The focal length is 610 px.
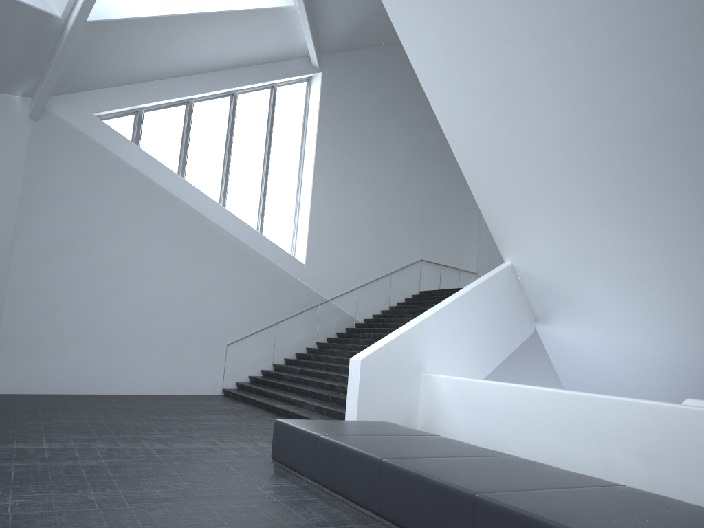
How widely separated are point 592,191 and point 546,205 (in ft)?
4.48

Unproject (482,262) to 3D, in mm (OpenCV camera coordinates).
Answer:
(4989, -39, 23348)

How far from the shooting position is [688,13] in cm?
665

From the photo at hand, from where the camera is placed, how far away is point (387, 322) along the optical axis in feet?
58.8

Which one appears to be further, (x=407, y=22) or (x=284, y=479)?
(x=407, y=22)

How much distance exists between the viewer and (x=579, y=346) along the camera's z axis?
14.8 meters

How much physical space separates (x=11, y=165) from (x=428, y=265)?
1351 centimetres

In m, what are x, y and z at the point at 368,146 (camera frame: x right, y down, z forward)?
(0.54, -3.77, 19.63)

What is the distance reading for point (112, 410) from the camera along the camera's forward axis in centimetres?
1090

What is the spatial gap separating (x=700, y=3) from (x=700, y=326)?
6.12 metres

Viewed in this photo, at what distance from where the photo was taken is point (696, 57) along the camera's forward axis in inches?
274

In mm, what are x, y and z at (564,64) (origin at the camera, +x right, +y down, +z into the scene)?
(2984, -2791, 8551)

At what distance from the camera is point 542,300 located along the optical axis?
14.5 m

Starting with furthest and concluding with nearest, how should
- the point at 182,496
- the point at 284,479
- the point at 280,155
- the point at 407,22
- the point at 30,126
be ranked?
the point at 280,155
the point at 30,126
the point at 407,22
the point at 284,479
the point at 182,496

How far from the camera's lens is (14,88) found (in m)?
11.8

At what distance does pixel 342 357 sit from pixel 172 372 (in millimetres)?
4161

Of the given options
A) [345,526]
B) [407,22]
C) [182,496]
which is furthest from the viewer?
[407,22]

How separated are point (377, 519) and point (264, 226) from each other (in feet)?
43.3

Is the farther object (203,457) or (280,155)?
(280,155)

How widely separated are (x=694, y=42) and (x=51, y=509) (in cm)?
787

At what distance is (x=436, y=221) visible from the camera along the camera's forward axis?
2191 cm

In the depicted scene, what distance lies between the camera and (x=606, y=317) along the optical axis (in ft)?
42.2

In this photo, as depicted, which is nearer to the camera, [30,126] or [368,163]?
[30,126]
